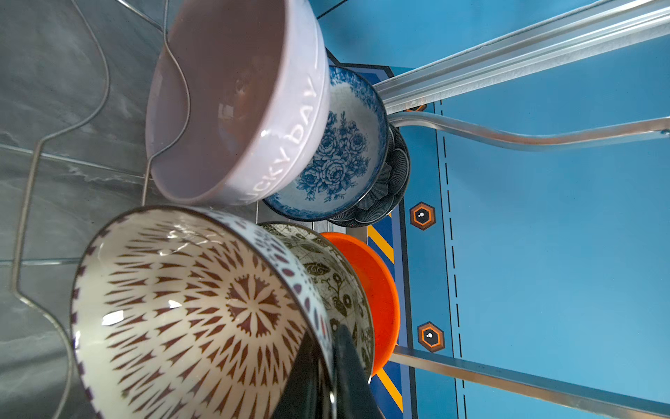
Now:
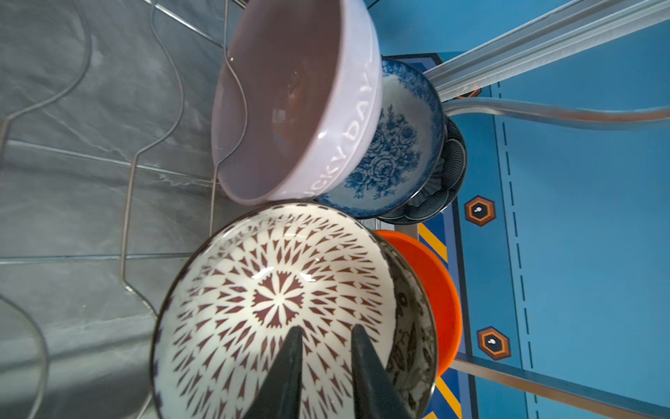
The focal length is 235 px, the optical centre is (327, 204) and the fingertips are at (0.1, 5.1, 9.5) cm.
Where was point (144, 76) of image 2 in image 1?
[52, 48]
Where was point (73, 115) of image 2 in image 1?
out of view
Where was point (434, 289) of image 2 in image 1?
[377, 290]
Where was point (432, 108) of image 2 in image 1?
[379, 119]
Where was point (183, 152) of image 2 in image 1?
[104, 142]
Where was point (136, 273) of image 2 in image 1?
[36, 282]
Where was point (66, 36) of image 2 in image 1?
out of view
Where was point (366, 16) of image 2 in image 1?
[313, 23]
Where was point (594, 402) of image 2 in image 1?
[504, 381]
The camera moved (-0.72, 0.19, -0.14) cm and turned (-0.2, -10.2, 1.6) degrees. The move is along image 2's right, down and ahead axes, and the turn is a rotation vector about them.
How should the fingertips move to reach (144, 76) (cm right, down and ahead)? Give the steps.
Match in image 1: (52, 48)
Lens distortion: small
With the camera's turn undone = (52, 48) rotated by (0.2, 10.2, -1.6) degrees = (131, 78)
Parallax in x = 131 - 144 = -13 px
Pixels from centre = 131 - 327 = -196 px
Depth = (focal length × move right - pixels from centre × move ahead) / parallax = (235 × (-0.72) - (-196) × (-0.14)) / (-13) = (-169.2 - 27.44) / (-13) = -196.64 / (-13) = 15.1 cm
Right of the camera ≈ -11.8 cm
Down from the camera ≈ -7.7 cm
Offset = (right, down, depth) - fingertips = (-11.8, -7.7, 15.1) - (0.1, 5.1, 9.5) = (-11.9, -12.8, 5.6) cm
Between the fingers? no
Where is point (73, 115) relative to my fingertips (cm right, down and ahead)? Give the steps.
Match in image 1: out of view, so can't triangulate
Depth ≈ 12.8 cm
Right of the camera ≈ -13.9 cm
Down from the camera ≈ -4.5 cm
Offset = (right, down, depth) - fingertips = (-13.9, -4.5, 12.8) - (0.1, 5.1, 9.5) = (-14.0, -9.6, 3.3) cm
Between the fingers? no
